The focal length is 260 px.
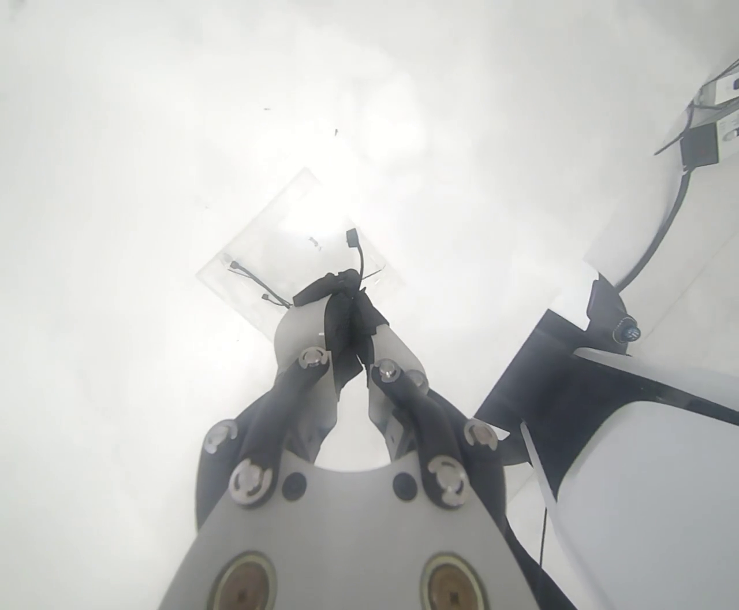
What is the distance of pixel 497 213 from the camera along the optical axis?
210 millimetres

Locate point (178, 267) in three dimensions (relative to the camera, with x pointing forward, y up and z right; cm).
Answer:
(19.4, 2.7, -13.3)

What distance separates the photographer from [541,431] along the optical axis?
44.9 cm

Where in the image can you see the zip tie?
(350,235)

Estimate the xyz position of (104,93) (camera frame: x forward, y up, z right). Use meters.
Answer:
(0.163, 0.133, -0.159)

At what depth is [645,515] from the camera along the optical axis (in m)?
0.183

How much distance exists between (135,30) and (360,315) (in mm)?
223

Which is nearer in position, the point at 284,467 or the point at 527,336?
the point at 284,467

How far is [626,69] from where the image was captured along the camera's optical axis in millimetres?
192

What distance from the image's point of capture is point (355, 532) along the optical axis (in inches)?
2.01

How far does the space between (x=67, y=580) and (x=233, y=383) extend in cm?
27.2

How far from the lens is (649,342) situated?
1008 mm

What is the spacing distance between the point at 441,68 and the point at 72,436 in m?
0.413

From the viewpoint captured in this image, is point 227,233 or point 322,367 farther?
point 227,233

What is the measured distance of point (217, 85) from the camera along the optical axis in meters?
0.168

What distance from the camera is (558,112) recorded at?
0.195 metres

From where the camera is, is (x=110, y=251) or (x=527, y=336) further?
(x=527, y=336)

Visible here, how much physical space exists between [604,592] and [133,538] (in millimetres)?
407
